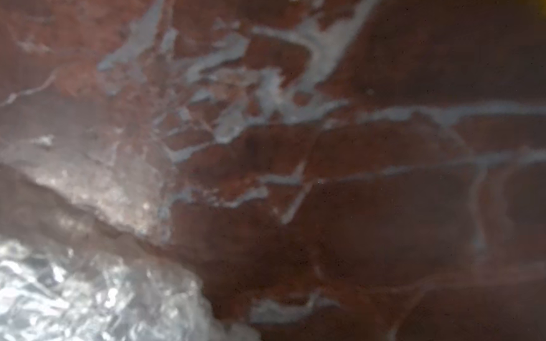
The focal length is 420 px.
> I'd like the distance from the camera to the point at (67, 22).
2.6 in
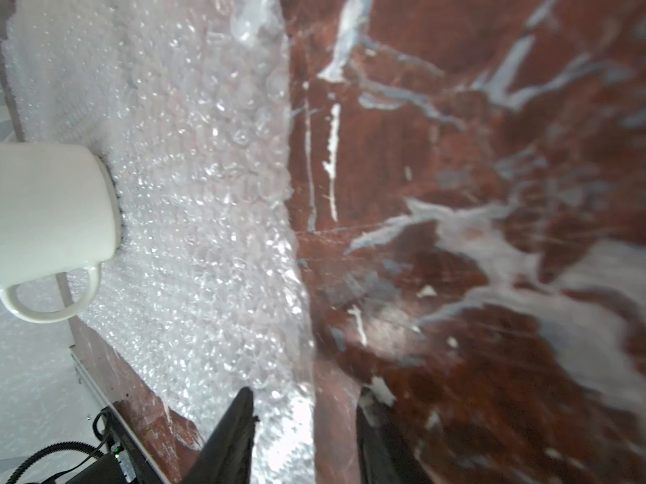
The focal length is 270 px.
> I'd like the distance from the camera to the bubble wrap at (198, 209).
4.9 in
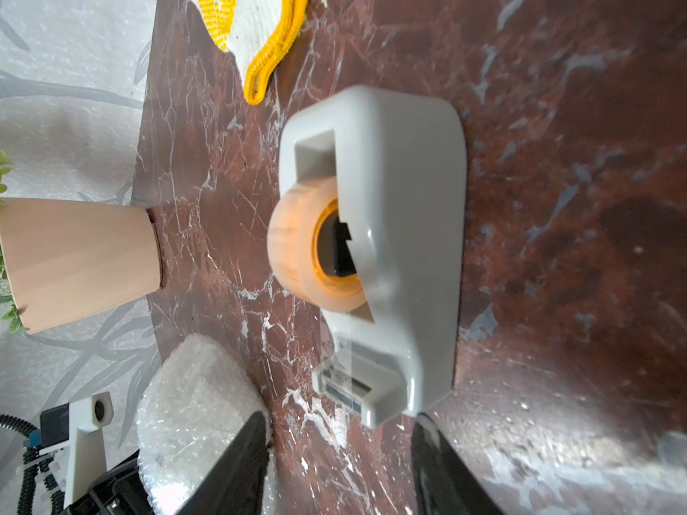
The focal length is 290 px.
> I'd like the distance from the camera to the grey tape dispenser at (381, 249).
3.5 in
